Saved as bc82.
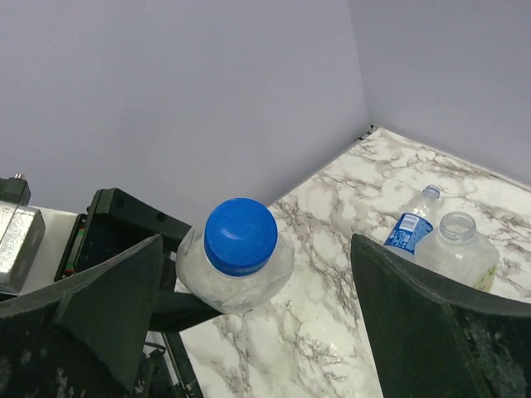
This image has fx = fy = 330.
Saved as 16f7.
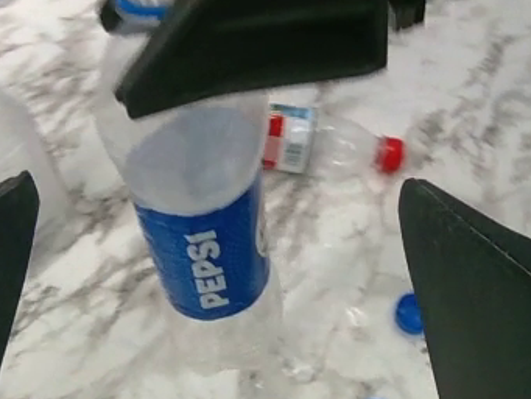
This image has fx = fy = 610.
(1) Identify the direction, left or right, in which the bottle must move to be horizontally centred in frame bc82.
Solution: left
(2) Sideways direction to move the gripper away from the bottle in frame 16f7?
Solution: right
